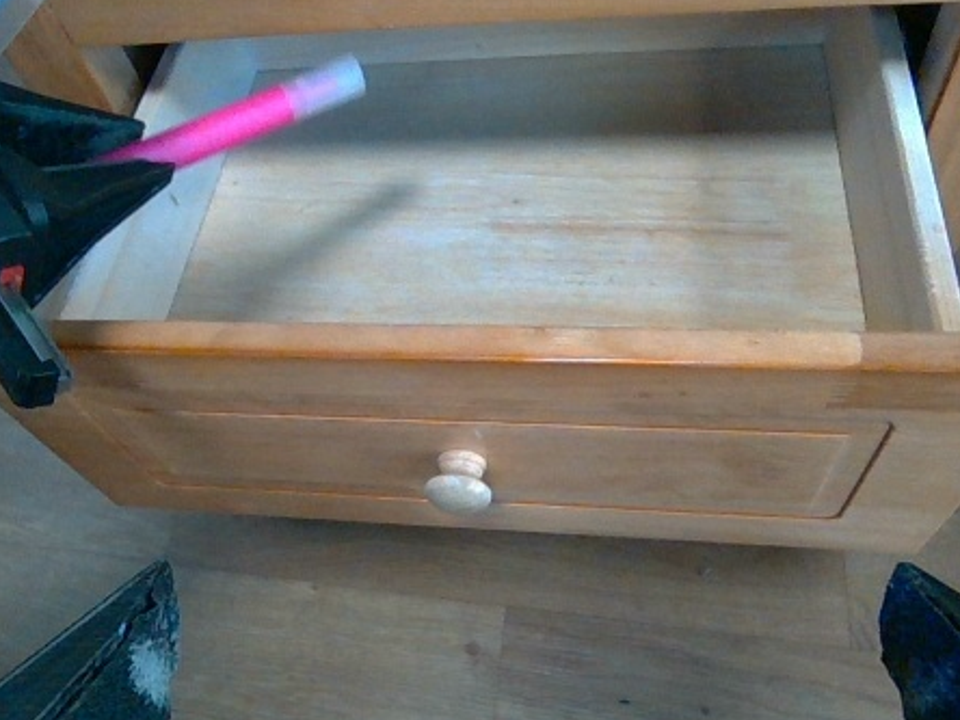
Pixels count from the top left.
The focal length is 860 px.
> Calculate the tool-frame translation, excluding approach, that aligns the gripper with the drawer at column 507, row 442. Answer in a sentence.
It's 1.4 cm to the right and 10.1 cm down in the gripper's frame.
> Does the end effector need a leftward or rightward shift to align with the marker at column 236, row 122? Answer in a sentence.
Horizontally, the marker at column 236, row 122 is offset from the gripper to the left.
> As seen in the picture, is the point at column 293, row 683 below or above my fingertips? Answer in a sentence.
In the picture, the point at column 293, row 683 is below the fingertips.
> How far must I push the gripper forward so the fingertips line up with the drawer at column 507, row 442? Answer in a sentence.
Along where the gripper points, the separation between its tips and the drawer at column 507, row 442 is 18.3 cm.
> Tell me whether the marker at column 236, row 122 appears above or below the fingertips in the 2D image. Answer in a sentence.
In the 2D image, the marker at column 236, row 122 is above the fingertips.
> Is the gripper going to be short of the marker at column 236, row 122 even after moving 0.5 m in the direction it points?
no
